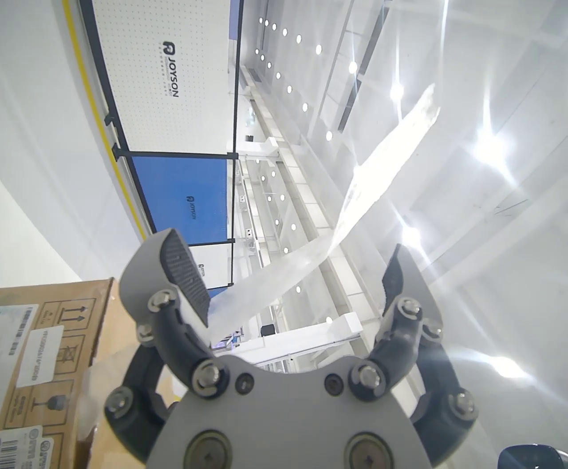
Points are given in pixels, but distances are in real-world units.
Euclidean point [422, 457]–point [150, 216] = 309 centimetres
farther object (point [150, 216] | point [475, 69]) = Point [475, 69]
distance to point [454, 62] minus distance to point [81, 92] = 223 centimetres
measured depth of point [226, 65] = 172 centimetres
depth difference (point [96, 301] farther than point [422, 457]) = 16 centimetres
